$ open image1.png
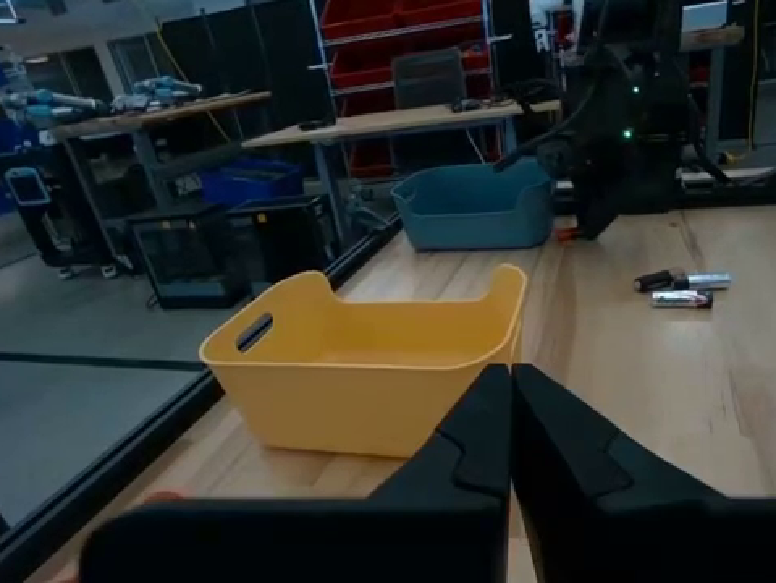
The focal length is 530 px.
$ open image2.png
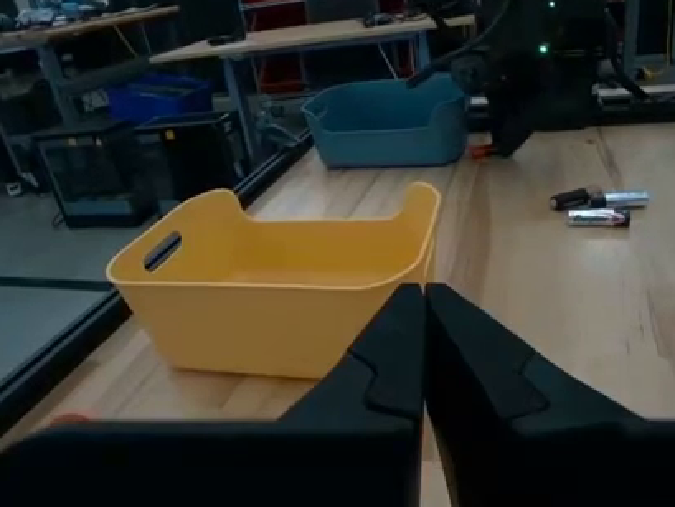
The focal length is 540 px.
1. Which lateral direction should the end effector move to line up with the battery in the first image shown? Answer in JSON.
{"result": "right"}
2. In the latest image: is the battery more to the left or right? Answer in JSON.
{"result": "right"}
